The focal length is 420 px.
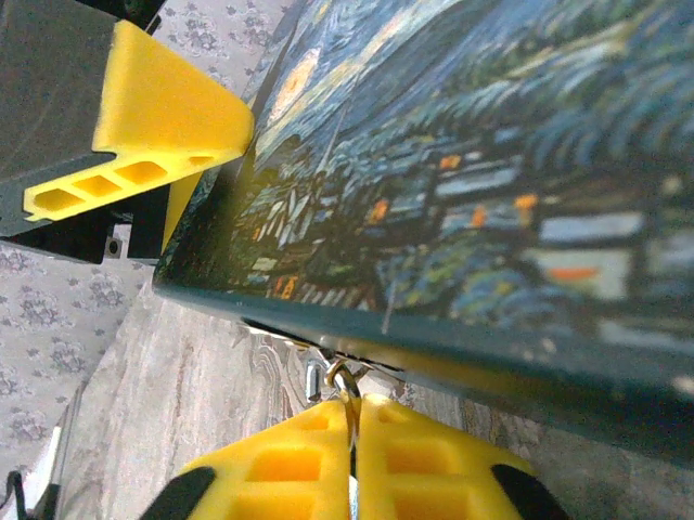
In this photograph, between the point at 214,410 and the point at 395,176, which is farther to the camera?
the point at 214,410

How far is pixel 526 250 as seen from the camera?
37 millimetres

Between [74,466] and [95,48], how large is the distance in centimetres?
48.4

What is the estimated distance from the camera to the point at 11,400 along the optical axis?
60.7 cm

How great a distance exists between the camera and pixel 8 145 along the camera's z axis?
98mm

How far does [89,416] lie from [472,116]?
579mm

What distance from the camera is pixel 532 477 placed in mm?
60

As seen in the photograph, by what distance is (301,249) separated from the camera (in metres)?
0.07

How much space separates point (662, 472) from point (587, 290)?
0.07 metres

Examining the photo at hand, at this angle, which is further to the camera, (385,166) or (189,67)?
(189,67)

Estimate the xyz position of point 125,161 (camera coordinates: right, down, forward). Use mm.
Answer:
(-55, -25, 104)

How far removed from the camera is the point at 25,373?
60.7 centimetres

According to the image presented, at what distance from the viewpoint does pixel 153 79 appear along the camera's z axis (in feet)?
0.34

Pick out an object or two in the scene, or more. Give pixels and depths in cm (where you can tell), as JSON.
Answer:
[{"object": "key", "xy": [350, 439], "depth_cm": 7.6}, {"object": "painted box", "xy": [455, 195], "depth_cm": 4.6}, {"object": "padlock", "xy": [318, 379]}]

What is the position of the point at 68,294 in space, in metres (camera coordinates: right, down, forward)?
(-0.406, 0.049, 0.609)

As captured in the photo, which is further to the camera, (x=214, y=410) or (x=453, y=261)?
(x=214, y=410)

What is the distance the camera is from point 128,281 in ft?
2.10

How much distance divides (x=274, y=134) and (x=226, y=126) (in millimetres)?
20
